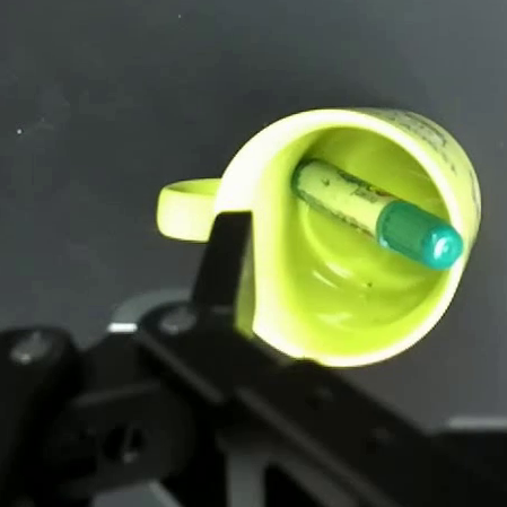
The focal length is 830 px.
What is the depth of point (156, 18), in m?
0.392
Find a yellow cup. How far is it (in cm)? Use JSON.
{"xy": [350, 299], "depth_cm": 34.1}
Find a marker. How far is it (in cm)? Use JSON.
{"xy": [391, 220], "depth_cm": 27.2}
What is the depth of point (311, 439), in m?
0.085
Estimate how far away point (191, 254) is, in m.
0.395
